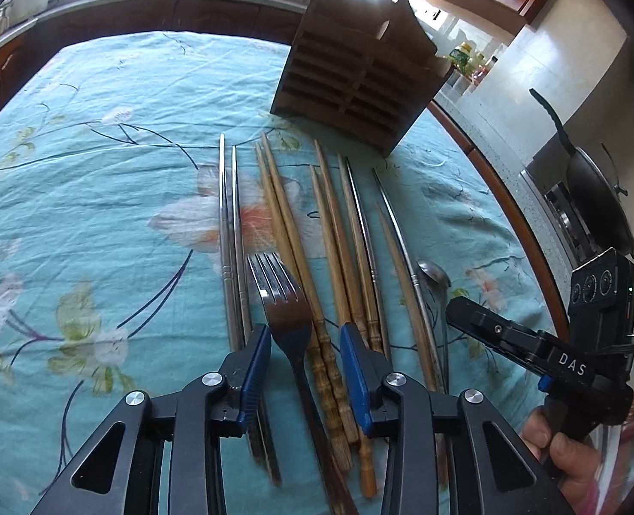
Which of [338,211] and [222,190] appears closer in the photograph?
[222,190]

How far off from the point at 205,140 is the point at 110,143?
0.081 metres

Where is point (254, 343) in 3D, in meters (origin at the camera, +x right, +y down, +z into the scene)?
(-0.025, 0.035, 0.101)

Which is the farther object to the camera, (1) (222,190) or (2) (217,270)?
(1) (222,190)

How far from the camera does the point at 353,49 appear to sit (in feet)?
0.592

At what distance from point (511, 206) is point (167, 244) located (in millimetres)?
533

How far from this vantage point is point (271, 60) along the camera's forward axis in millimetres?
324

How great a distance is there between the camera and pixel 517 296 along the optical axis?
0.869ft

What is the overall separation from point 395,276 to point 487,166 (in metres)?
0.435

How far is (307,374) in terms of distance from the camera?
0.127 meters

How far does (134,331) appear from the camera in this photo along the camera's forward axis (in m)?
0.101

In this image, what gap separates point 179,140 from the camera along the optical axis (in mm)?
172

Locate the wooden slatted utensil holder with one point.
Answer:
(354, 72)

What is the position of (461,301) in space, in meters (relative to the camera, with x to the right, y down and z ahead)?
(0.099, 0.030, 0.160)

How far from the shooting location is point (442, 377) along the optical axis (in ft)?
0.520

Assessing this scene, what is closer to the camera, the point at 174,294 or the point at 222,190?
the point at 174,294

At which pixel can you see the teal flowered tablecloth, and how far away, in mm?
(80, 222), 110 mm

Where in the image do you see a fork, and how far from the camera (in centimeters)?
(282,299), 13.0 centimeters

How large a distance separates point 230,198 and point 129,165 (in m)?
0.081

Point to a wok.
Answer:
(594, 196)

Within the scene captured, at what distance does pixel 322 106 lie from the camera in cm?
23.5

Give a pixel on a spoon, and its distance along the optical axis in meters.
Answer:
(433, 275), 0.199 meters
